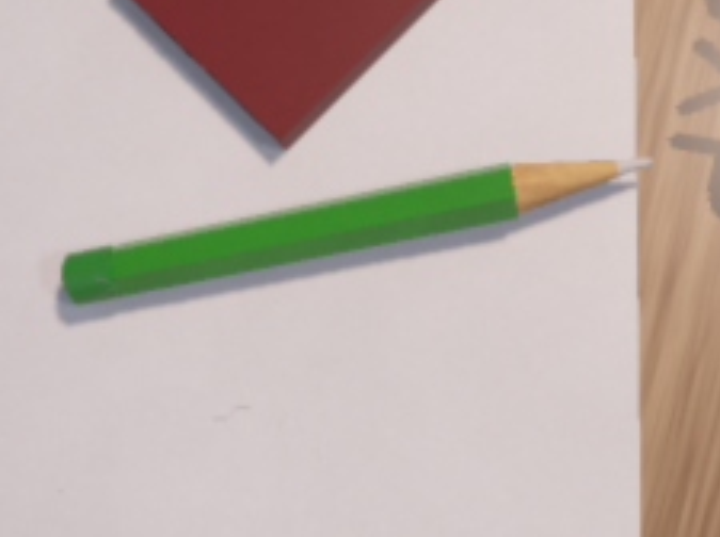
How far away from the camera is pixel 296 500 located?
0.18 m

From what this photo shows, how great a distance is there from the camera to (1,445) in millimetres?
191

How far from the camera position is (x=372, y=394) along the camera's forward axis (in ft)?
0.60

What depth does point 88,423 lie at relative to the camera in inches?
7.47

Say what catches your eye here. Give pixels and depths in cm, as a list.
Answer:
- pencil (331, 228): 18.2 cm

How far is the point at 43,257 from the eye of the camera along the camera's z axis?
0.20 metres

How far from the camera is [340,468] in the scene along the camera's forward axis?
0.18 meters

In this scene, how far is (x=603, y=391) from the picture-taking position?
0.587ft
